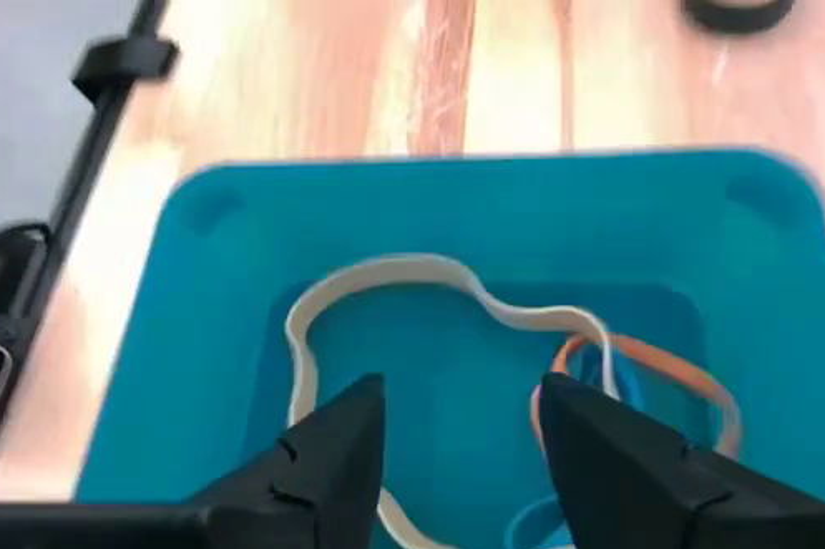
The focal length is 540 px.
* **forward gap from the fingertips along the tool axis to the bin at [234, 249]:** 8.9 centimeters
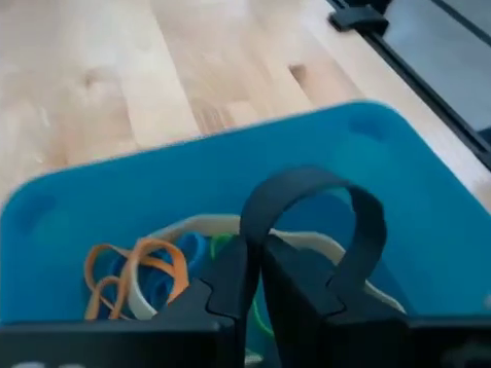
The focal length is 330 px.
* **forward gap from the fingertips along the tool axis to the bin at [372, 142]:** 7.5 centimeters
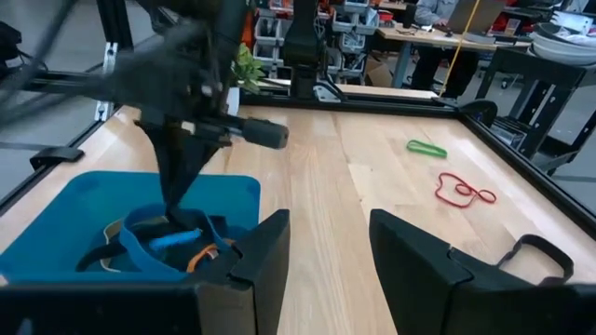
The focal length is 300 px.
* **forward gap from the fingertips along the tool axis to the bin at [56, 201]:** 14.4 centimeters
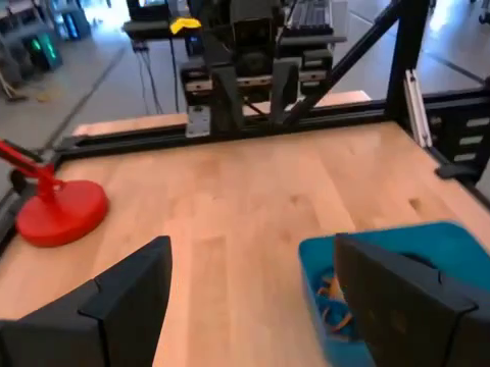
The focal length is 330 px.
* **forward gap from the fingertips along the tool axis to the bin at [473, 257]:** 19.7 centimeters
